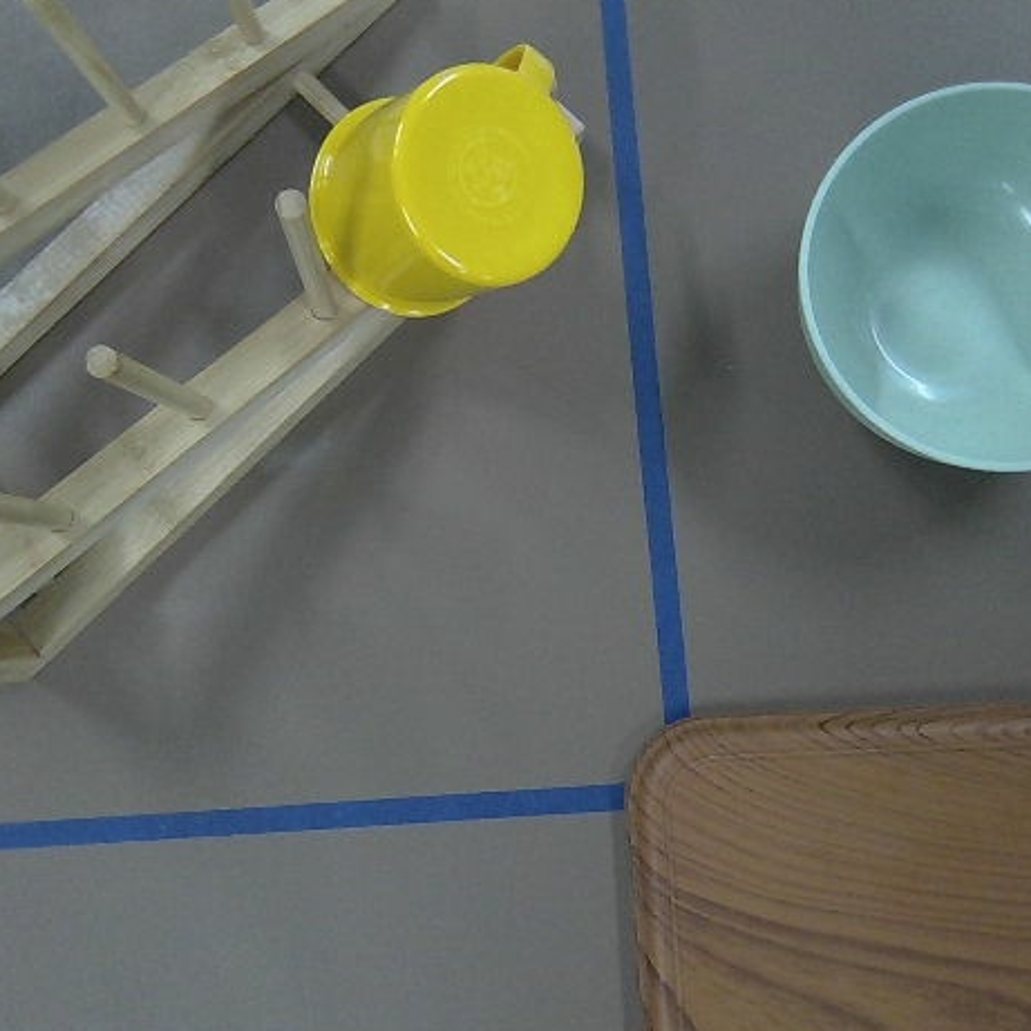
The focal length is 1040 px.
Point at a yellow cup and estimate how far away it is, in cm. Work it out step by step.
Pixel: (448, 180)
Edges: (409, 93), (487, 290)
Span in the image = sqrt((487 - 409)^2 + (290 - 93)^2) = 212 px
Real span: about 6.2 cm
Distance = focal length * real span / span in the image = 1040 * 6.2 / 212 = 30.4 cm
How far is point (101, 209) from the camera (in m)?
0.42
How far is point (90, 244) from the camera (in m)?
0.42
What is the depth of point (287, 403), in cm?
40.5
